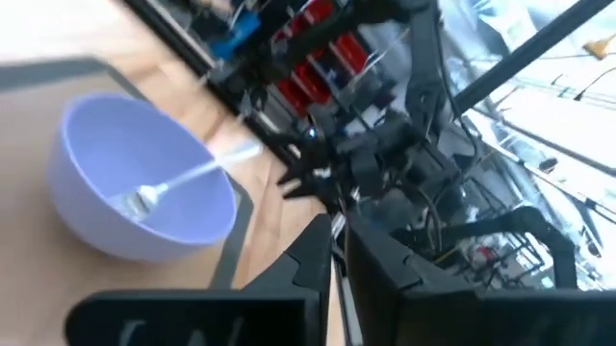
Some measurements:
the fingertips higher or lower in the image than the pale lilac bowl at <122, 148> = lower
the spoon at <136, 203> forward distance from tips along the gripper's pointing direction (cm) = 15.2
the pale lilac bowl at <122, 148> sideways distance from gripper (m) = 0.184 left
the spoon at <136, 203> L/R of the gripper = left
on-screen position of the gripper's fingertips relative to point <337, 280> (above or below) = above
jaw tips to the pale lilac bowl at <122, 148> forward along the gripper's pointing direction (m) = 0.180
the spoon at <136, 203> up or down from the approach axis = down
